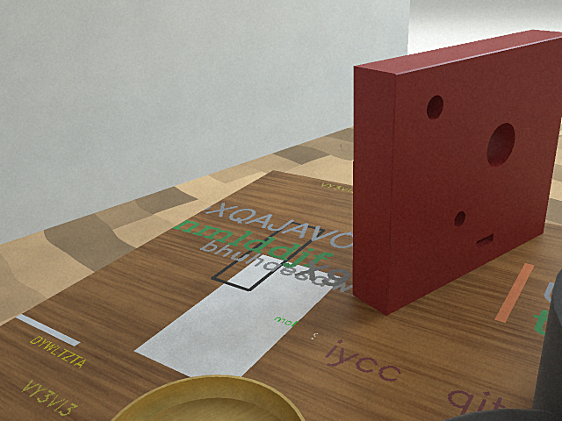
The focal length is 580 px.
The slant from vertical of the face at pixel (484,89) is 0 deg.
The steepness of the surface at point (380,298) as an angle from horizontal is 90 deg.
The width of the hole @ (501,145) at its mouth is 0.8 in.
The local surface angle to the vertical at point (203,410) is 90 deg.
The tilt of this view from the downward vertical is 65 deg.
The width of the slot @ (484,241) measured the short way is 0.2 in.
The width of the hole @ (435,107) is 0.4 in.
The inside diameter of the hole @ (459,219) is 0.3 in.
